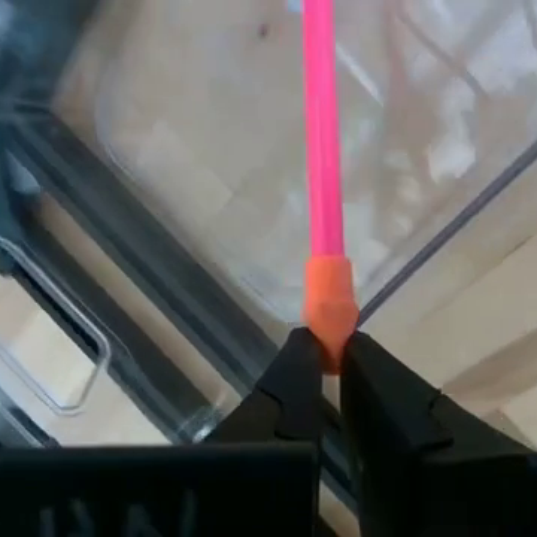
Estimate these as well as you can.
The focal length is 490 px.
Query: Where do I need to move, side to side and up and down, to be pointing at the pink pencil seen at 318,136?
A) left 0.004 m, up 0.047 m
B) left 0.004 m, down 0.047 m
Result: A
Query: How far vertically does the bin seen at 437,90 sit from the gripper's forward line, in the gripper's own frame?
A) down 0.058 m
B) up 0.058 m
Result: B
Query: Could you work out how far sideways the hand has to go to line up with the bin seen at 437,90?
A) left 0.042 m
B) right 0.042 m
Result: B
Query: Is the bin seen at 437,90 beyond where the jaws end up after a 0.04 m advance along their pointing direction?
A) No
B) Yes
Result: B
